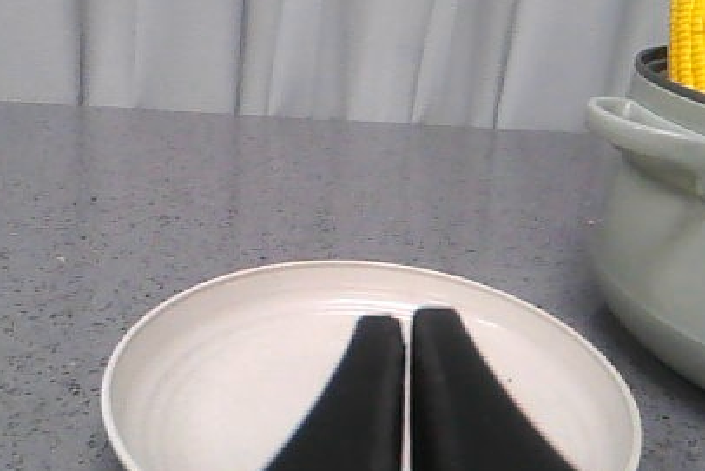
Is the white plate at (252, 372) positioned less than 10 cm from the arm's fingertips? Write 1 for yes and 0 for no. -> 0
